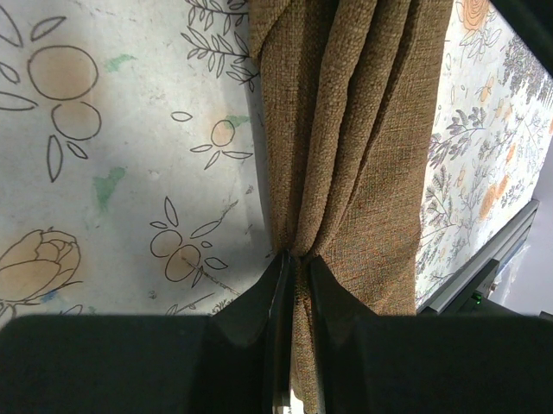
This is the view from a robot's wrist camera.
> Estimate how far from the lens the spot at pixel x=86, y=239 is. No need to be exact. Tell me briefly.
About 0.10 meters.
> does the spot at pixel x=418, y=34 exceed 0.07 meters in distance from the camera
yes
> Work out how far the spot at pixel x=220, y=157 is from the camera's viewpoint. No need to be exact. Tell me briefly.
Roughly 0.11 meters from the viewpoint.
> distance camera the spot at pixel x=45, y=172
No need to be exact. Tell me briefly.
It's 0.08 meters away.
> Of the spot at pixel x=530, y=268 and the spot at pixel x=386, y=222, which has the smaller depth? Tell me briefly.
The spot at pixel x=386, y=222 is closer to the camera.
> Find the distance between the spot at pixel x=375, y=256 and the camera. No need to be exact. Tell me briefly.
Somewhere near 0.17 meters.
> Can you measure the spot at pixel x=418, y=34 to the spot at pixel x=530, y=268? No need to be exact. Tell me briefly.
It's about 0.66 meters.
